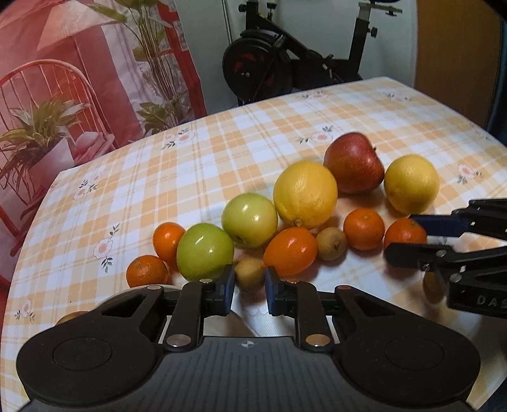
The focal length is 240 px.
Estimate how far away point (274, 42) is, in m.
0.984
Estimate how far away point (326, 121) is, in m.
0.337
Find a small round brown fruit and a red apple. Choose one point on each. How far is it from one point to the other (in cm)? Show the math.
Small round brown fruit: at (331, 241), depth: about 17.5 cm
Red apple: at (351, 157), depth: about 19.5 cm
Offset across the image: about 7.7 cm
Depth offset = 19.5 - 17.5 = 2.0 cm
Straight-line distance = sqrt(offset across the image^2 + depth offset^2) = sqrt(7.7^2 + 2.0^2) = 8.0 cm
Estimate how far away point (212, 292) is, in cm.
10.8
